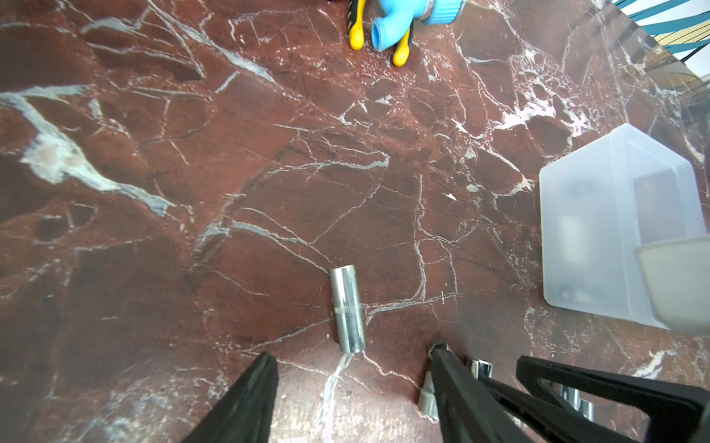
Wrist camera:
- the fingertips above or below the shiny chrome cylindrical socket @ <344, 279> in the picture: below
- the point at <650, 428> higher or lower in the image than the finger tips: lower
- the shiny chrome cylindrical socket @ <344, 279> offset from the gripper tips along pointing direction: 6 cm
